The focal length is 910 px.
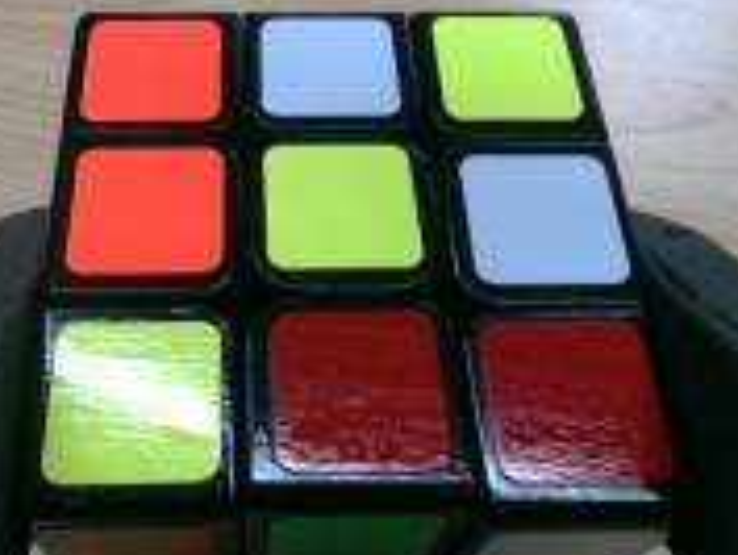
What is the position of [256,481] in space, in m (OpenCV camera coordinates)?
(-0.008, 0.015, 0.066)

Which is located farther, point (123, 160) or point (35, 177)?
point (35, 177)

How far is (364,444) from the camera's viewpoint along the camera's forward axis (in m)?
0.069

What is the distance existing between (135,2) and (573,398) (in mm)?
154

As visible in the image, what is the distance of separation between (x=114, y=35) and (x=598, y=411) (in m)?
0.054

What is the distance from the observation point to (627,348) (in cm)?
7.8

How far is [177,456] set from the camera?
2.63 inches

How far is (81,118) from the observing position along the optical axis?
3.08 inches

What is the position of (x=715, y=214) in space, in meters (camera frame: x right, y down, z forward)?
(0.060, -0.011, 0.168)

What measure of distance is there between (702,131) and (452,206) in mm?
116

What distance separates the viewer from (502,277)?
0.077m

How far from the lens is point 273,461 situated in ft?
0.219

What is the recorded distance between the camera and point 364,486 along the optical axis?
6.7 cm

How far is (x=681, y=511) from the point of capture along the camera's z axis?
0.074 m

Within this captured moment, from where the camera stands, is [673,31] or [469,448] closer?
[469,448]

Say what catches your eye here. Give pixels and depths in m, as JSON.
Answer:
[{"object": "puzzle cube", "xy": [339, 323], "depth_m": 0.073}]

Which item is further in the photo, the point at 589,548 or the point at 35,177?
the point at 35,177
